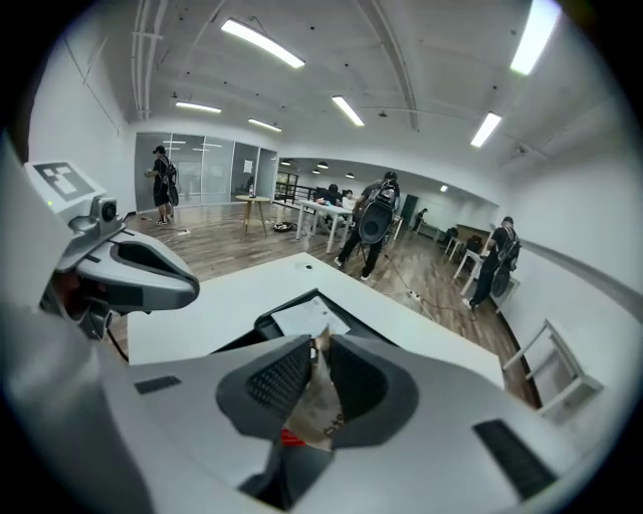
What is the distance between the surface at [426, 307] and the surface at [256, 274], measured point to point?
7.0 feet

Are the camera and the tray at [263, 322] separated by more than 0.3 feet?
yes

If I'm looking through this camera, how far away is the surface at [426, 307]?
5.7 feet

Give the depth of the surface at [256, 274] relative to the camera.
1.4 feet

From where the camera stands, is the surface at [232, 250] or the surface at [384, 160] closer?
the surface at [232, 250]

The surface at [463, 275] — depth?
10.1 feet

